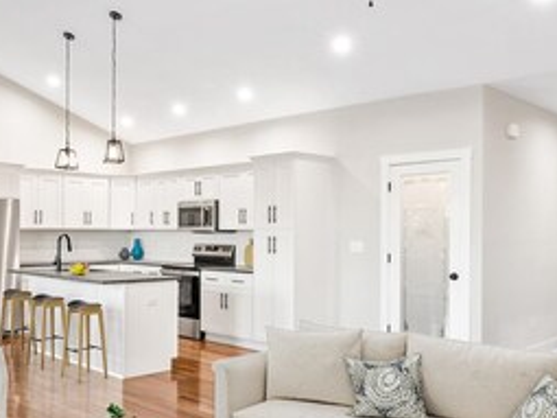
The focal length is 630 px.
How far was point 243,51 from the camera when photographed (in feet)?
20.7

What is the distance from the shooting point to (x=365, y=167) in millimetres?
6936

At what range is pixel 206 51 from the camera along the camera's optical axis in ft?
21.1

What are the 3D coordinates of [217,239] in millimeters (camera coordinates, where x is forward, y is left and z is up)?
(8448, 850, -426)

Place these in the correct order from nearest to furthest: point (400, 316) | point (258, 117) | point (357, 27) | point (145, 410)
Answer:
point (145, 410) < point (357, 27) < point (400, 316) < point (258, 117)

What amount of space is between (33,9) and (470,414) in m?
5.60

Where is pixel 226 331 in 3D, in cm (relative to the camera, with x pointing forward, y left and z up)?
(753, 65, -149)

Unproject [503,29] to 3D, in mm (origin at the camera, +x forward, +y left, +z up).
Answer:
(5225, -1759, 1405)

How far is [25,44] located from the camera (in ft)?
23.4

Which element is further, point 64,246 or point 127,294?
point 64,246

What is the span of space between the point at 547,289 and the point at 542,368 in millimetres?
4663

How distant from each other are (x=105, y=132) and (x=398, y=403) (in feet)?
23.6

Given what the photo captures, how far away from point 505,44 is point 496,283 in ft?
7.54

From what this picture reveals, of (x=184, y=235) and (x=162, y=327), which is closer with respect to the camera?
(x=162, y=327)

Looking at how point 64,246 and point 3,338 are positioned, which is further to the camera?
point 64,246

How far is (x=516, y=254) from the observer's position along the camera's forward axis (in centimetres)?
673

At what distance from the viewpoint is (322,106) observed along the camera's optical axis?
7222 millimetres

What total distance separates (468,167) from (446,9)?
5.56 ft

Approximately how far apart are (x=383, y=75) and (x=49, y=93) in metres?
4.66

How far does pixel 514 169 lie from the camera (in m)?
6.74

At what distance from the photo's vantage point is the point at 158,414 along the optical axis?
14.9ft

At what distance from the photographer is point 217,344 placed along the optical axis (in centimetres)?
756

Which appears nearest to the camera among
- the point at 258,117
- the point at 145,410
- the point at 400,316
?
the point at 145,410
